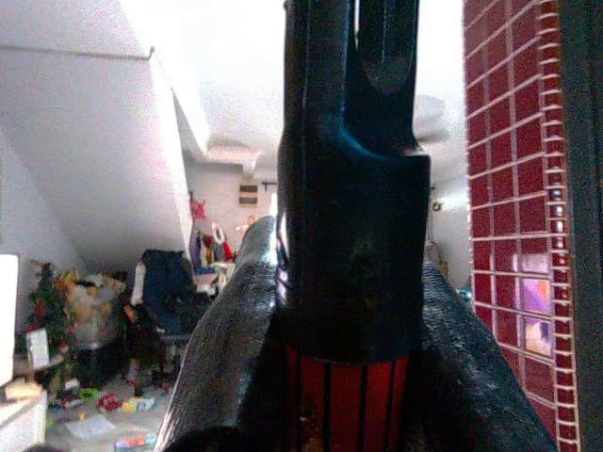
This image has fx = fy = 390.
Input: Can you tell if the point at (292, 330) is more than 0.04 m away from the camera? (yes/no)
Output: Yes
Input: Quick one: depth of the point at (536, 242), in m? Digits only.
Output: 0.494
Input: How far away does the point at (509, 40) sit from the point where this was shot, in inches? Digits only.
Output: 21.6
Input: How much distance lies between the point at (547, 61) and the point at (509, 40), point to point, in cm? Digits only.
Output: 9.4
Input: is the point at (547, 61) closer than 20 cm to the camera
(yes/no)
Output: No
